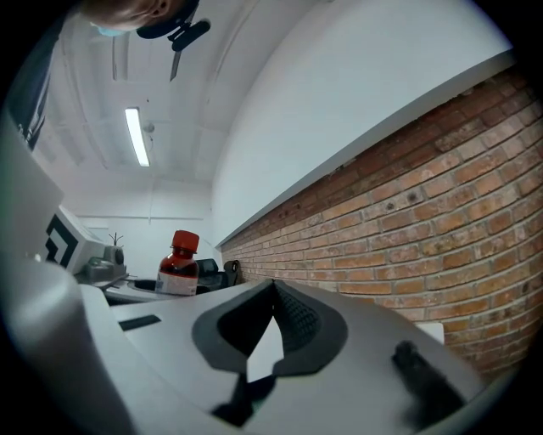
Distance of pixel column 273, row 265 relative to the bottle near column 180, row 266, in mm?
Approximately 956 millimetres
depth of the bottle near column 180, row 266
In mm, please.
Approximately 108 millimetres
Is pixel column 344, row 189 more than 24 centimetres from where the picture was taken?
Yes
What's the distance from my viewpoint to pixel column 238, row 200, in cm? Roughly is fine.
Approximately 129 centimetres
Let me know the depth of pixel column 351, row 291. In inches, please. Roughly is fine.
Approximately 18 inches
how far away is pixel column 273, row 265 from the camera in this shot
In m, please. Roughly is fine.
Approximately 1.00 metres
